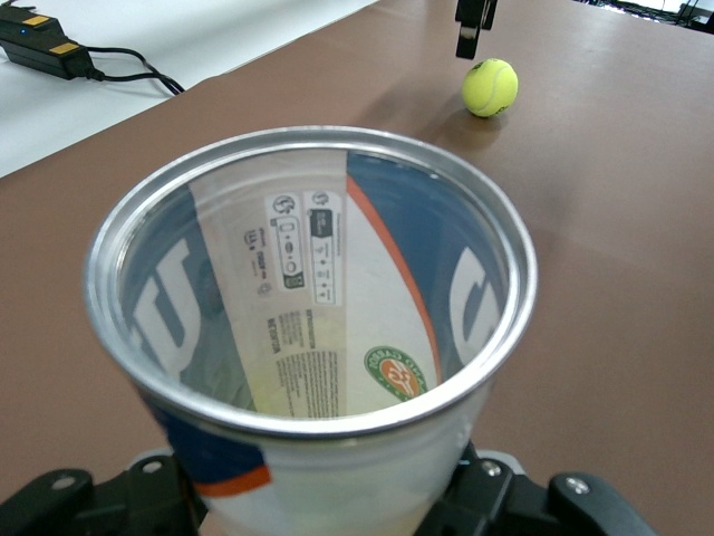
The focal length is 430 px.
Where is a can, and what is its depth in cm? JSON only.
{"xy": [310, 295], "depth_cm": 16.0}
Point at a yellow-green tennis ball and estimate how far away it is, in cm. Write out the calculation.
Location: (489, 88)
Edge pixels: (478, 64), (501, 111)
Apparent span = sqrt((501 - 478)^2 + (111 - 64)^2) = 52 px
True span: about 6.2 cm
Distance from the camera = focal length * true span / apparent span = 430 * 6.2 / 52 = 51.3 cm
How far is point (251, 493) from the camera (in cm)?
8.6
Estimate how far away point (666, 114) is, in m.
0.591
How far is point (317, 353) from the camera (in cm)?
17.5
